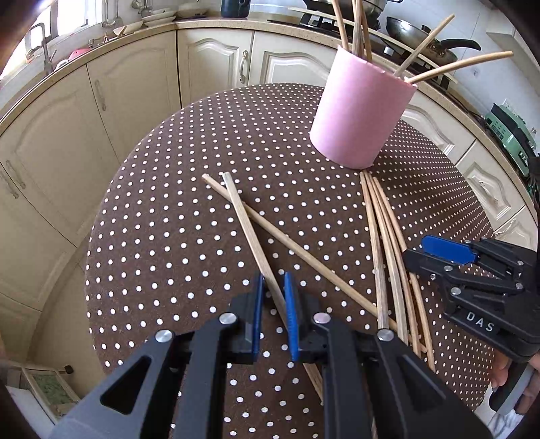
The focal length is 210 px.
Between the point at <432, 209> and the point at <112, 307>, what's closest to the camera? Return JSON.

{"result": "point at <112, 307>"}

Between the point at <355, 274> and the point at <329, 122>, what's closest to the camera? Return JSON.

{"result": "point at <355, 274>"}

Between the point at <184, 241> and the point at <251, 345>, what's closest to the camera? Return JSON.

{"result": "point at <251, 345>"}

